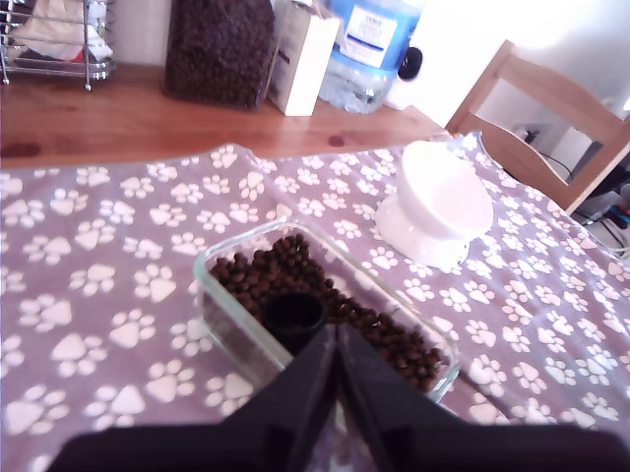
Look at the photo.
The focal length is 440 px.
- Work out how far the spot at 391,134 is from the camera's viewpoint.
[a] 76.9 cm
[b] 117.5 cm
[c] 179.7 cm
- [a]
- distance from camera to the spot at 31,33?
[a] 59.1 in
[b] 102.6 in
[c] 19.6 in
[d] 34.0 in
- [c]
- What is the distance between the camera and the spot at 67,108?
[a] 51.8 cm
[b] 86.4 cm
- [a]
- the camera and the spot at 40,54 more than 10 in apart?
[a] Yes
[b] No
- [a]
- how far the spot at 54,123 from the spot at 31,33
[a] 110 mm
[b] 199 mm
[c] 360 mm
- [a]
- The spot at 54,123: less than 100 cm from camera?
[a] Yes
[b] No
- [a]
